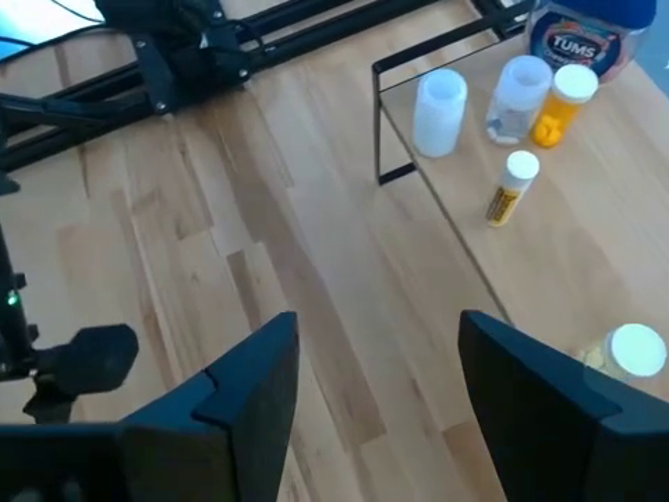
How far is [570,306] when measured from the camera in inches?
11.63

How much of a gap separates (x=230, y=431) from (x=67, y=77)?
69.9cm

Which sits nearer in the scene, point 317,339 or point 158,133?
point 317,339

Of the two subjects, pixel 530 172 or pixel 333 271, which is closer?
pixel 530 172

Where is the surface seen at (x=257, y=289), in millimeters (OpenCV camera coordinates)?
(-81, 40, 478)

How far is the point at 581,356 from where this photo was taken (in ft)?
0.929

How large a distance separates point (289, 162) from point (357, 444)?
31.3 cm

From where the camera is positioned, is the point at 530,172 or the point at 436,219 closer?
the point at 530,172

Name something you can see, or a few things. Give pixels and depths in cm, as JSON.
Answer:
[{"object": "blue-topped bottle", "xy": [586, 28], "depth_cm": 29.5}]

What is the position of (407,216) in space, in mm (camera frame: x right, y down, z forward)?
(80, -37, 491)

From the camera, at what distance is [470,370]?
98 millimetres

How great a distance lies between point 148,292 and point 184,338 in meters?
0.068

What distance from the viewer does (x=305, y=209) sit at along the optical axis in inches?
19.92

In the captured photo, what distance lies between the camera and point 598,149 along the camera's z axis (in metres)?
0.333

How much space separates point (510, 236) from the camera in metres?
0.316

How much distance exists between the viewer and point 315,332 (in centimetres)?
45.6

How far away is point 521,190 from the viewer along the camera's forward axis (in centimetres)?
27.0
